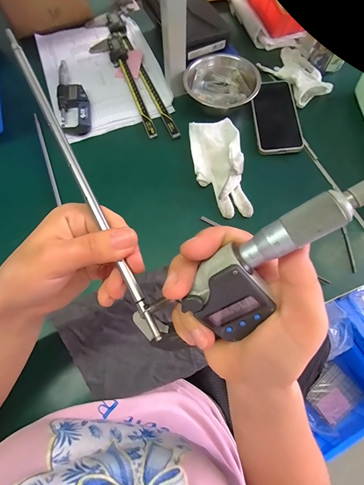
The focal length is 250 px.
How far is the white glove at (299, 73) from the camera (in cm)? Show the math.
Endpoints: (281, 49), (326, 94)
True span ≈ 12.6 cm
Span in the image = √((326 - 281)² + (94 - 49)²) = 64 px
Depth = focal length × true span / span in the image = 250 × 12.6 / 64 = 49.2 cm
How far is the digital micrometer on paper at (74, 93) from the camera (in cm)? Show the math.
Endpoints: (64, 60), (73, 135)
True span ≈ 14.6 cm
Span in the image = √((73 - 64)² + (135 - 60)²) = 76 px
Depth = focal length × true span / span in the image = 250 × 14.6 / 76 = 48.0 cm
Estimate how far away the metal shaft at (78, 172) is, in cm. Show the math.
Endpoints: (6, 29), (159, 340)
True span ≈ 25.7 cm
Span in the image = √((159 - 6)² + (340 - 29)²) = 347 px
Depth = focal length × true span / span in the image = 250 × 25.7 / 347 = 18.5 cm
